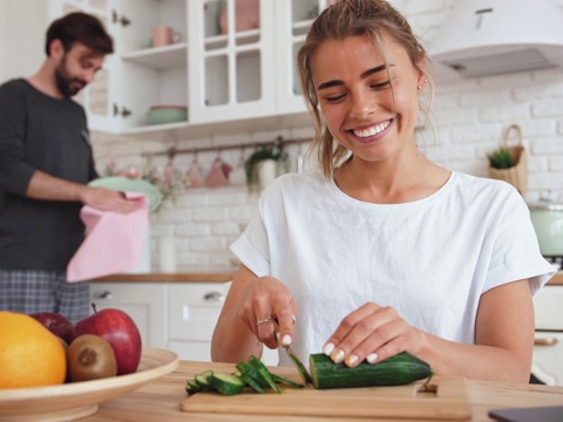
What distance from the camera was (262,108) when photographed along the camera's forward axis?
3.16 meters

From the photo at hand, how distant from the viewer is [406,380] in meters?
0.81

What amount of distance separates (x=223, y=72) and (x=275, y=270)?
6.79ft

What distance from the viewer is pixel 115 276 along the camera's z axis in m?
3.09

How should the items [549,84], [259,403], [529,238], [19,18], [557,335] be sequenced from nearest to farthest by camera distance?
[259,403] → [529,238] → [557,335] → [549,84] → [19,18]

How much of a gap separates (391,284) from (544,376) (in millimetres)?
1290

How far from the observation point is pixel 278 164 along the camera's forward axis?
3.35m

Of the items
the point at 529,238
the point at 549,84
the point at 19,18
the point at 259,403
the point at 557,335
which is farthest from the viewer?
the point at 19,18

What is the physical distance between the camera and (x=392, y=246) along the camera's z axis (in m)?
1.35

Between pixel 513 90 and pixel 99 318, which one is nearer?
pixel 99 318

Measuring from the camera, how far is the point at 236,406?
2.45ft

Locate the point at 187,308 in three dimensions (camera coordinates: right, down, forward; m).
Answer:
(-0.40, 0.42, 2.95)

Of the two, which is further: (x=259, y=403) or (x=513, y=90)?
(x=513, y=90)

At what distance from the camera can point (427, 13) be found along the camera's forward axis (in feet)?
10.3

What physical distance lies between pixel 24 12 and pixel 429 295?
3396mm

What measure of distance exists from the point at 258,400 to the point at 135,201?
2.03 meters

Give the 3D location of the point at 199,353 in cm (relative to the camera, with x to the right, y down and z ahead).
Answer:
(-34, 60, 291)

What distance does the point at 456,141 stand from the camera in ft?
10.0

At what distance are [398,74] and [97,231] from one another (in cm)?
162

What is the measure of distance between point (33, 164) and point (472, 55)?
173 cm

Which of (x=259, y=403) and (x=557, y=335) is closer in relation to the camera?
(x=259, y=403)

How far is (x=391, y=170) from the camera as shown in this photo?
1421 mm

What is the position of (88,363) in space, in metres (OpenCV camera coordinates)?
(-0.20, 0.16, 0.72)
